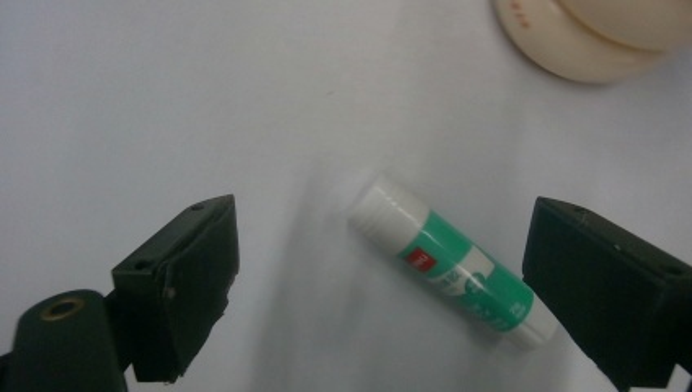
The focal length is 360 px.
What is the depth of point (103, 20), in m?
0.156
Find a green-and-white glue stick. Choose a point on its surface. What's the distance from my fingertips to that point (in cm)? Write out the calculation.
Where the fingertips would meet: at (373, 216), depth ~ 11.2 cm
Green-and-white glue stick: at (395, 219), depth ~ 13.8 cm
Ahead = object depth - fingertip depth = 13.8 - 11.2 = 2.6 cm
Right of the fingertips ~ 1.1 cm
Down from the fingertips ~ 0.3 cm
Total distance = sqrt(ahead**2 + right**2 + down**2) = sqrt(2.6**2 + 1.1**2 + 0.3**2) = 2.8 cm
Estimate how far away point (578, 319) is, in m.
0.075
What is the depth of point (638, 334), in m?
0.060
